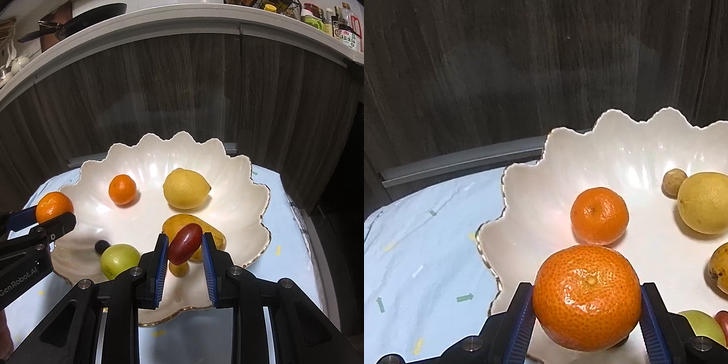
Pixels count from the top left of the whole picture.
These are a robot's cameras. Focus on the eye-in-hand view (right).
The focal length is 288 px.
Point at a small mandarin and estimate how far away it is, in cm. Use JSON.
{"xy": [599, 214], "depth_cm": 22.1}
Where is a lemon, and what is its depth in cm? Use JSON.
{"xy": [710, 202], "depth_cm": 21.6}
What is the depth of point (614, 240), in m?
0.23
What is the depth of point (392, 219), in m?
0.27
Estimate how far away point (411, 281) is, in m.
0.22
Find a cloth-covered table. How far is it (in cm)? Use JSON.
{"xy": [402, 264], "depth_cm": 23.6}
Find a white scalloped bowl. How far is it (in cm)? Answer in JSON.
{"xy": [636, 151], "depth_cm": 27.9}
